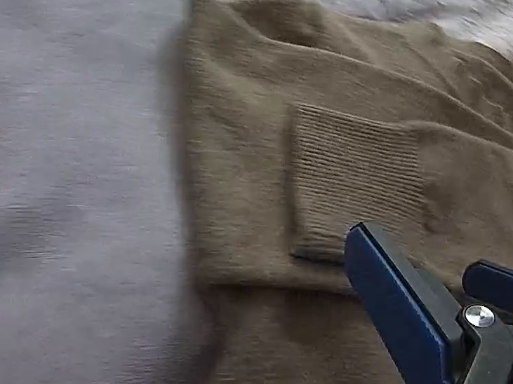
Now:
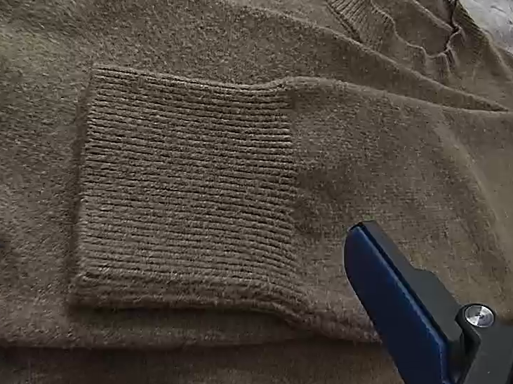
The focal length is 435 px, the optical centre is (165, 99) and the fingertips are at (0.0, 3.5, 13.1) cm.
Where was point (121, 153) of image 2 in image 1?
[318, 160]
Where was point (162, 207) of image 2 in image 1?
[344, 196]
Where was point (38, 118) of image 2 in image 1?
[259, 135]
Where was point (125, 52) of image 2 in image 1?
[309, 97]
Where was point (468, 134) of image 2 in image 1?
out of view
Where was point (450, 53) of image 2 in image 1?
out of view
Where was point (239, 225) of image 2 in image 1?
[388, 215]
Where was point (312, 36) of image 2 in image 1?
[428, 94]
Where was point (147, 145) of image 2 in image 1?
[333, 157]
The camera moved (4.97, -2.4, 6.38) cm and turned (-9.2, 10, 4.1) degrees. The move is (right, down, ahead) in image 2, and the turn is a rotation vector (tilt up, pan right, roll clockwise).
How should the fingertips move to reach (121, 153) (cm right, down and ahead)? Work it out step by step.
Match in image 1: (318, 160)
Lens distortion: too large to triangulate
Estimated depth: about 13.9 cm
Right of the camera = (x - centre x) * depth / focal length = (121 - 165) * 13.9 / 435 = -1.4 cm
Down from the camera = (y - centre y) * depth / focal length = (153 - 99) * 13.9 / 435 = 1.7 cm
From the fingertips = (right, down, depth) - fingertips = (-1.4, 1.7, 13.9) - (0.0, 3.5, 13.1) = (-1.4, -1.8, 0.8) cm
Between the fingers? maybe
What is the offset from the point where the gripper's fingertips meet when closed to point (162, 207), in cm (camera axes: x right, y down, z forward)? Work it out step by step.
Match in image 1: (344, 196)
Lens distortion: too large to triangulate
Estimated depth: about 13.3 cm
Right of the camera = (x - centre x) * depth / focal length = (162 - 165) * 13.3 / 435 = -0.1 cm
Down from the camera = (y - centre y) * depth / focal length = (207 - 99) * 13.3 / 435 = 3.3 cm
From the fingertips = (right, down, depth) - fingertips = (-0.1, 3.3, 13.3) - (0.0, 3.5, 13.1) = (-0.1, -0.2, 0.2) cm
Between the fingers? yes
